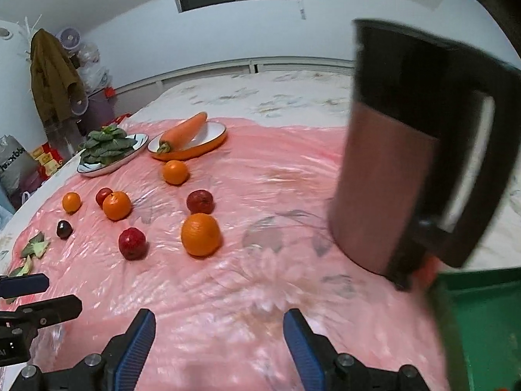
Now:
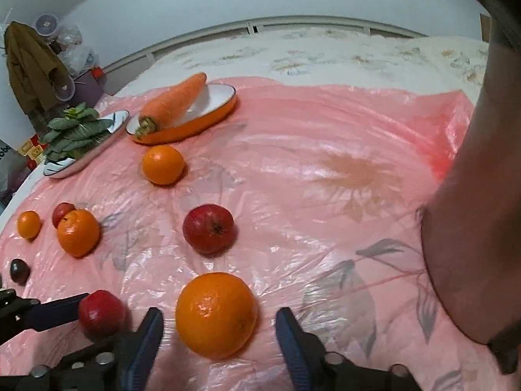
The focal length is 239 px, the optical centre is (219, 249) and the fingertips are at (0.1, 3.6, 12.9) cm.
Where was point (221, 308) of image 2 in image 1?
[204, 227]
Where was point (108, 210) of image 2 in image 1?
[137, 196]
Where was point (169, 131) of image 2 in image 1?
[179, 152]
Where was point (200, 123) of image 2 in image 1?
[200, 149]
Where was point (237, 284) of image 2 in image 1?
[213, 220]
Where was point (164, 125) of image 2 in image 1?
[176, 148]
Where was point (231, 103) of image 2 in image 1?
[221, 137]
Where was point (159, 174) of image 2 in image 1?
[173, 176]
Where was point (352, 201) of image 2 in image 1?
[281, 192]
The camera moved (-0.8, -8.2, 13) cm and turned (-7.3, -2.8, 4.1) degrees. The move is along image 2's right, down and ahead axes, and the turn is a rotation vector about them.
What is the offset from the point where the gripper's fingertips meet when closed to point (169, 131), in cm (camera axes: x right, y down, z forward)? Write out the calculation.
Same point in image 1: (179, 152)
Lens distortion: too large to triangulate
Depth by eye ~ 25.8 cm
Right of the camera ~ -6.1 cm
Down from the camera ~ -14.2 cm
Offset = (right, down, depth) - fingertips = (-6.1, -14.2, 25.8) - (0.1, 3.6, 12.9) = (-6.2, -17.8, 12.9) cm
Between the fingers? no
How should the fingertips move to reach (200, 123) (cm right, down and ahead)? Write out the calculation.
Same point in image 1: (200, 149)
Lens distortion: too large to triangulate
Depth by eye ~ 25.8 cm
Right of the camera ~ -2.3 cm
Down from the camera ~ -15.2 cm
Offset = (right, down, depth) - fingertips = (-2.3, -15.2, 25.8) - (0.1, 3.6, 12.9) = (-2.4, -18.8, 12.9) cm
Between the fingers? no
